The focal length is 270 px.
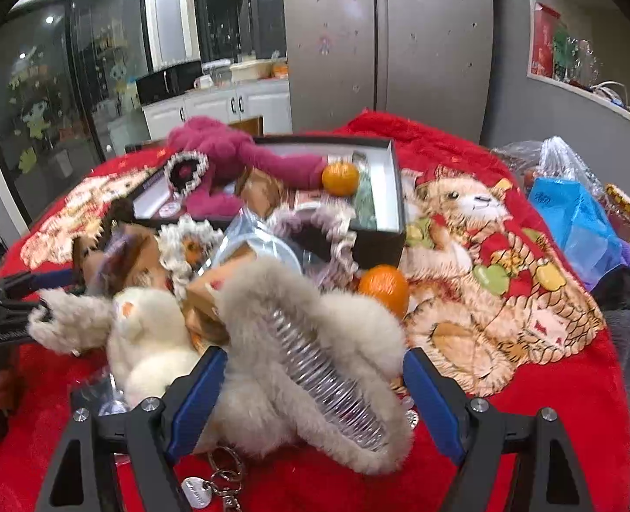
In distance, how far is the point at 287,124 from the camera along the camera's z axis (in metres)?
1.573

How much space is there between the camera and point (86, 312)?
109mm

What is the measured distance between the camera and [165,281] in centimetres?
16.0

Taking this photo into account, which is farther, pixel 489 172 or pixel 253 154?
pixel 489 172

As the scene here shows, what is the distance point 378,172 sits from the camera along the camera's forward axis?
314mm

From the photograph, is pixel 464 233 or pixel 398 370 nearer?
pixel 398 370

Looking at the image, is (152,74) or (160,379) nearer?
(160,379)

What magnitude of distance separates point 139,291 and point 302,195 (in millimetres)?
197

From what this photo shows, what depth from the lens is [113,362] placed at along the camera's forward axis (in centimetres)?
11.9

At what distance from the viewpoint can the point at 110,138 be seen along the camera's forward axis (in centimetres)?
150.6

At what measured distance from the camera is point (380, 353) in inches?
4.32

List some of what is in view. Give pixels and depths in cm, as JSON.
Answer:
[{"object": "grey furry hair clip", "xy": [302, 357], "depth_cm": 10.1}, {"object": "white plush", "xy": [145, 336], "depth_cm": 11.5}, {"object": "keychain", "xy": [223, 484], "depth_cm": 9.4}]

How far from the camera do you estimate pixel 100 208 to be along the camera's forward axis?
33.4 centimetres

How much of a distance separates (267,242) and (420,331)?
112 mm

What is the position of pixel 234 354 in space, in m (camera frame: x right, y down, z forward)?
(-0.033, 0.040, 0.102)

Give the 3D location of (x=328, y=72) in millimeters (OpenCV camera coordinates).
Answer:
(57, -809, 975)

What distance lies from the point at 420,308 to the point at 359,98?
1.139 m

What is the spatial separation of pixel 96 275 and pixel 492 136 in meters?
1.385
